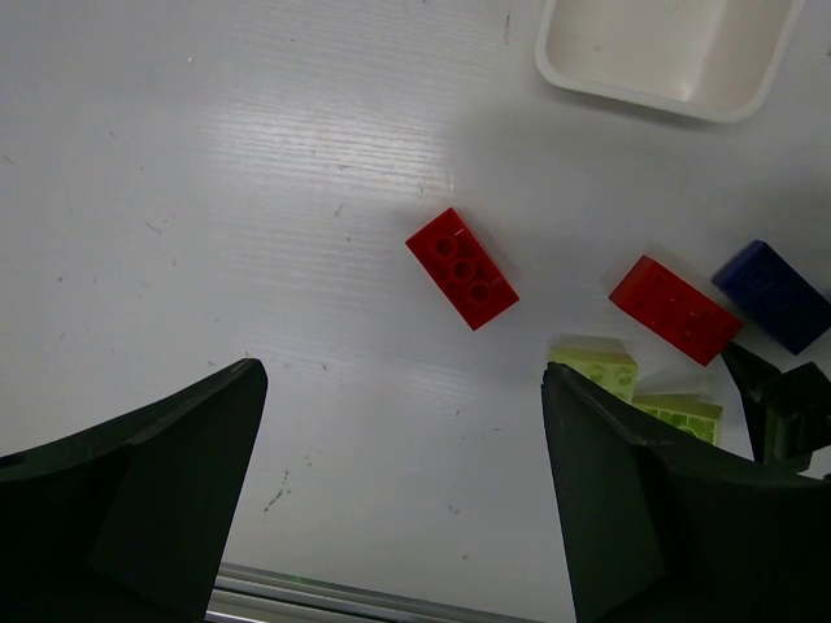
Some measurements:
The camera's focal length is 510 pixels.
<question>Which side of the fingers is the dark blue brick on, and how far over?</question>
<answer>right 19.4 centimetres</answer>
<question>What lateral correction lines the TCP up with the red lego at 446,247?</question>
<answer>right 2.1 centimetres</answer>
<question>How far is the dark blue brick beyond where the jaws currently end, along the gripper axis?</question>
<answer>11.0 centimetres</answer>
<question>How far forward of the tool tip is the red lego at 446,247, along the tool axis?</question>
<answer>12.3 centimetres</answer>
